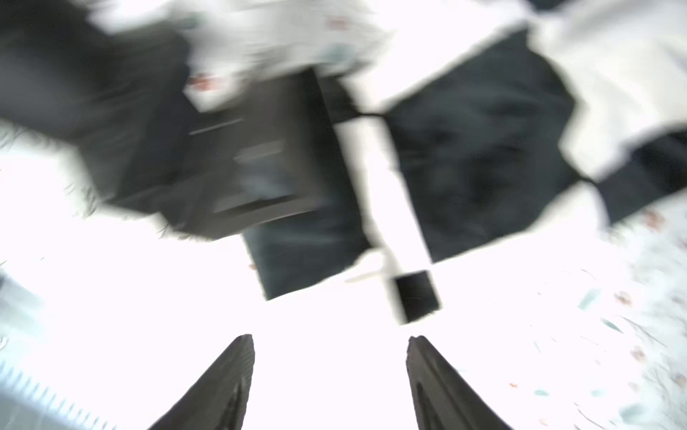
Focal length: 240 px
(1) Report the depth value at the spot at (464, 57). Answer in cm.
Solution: 22.6
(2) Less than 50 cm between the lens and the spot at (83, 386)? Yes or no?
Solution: Yes.
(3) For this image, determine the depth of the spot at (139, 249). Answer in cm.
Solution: 25.5
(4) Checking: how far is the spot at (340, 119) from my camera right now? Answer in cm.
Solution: 23.4
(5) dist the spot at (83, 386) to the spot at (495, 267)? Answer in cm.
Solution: 47.6
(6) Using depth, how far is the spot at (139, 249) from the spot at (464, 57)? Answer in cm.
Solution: 37.2
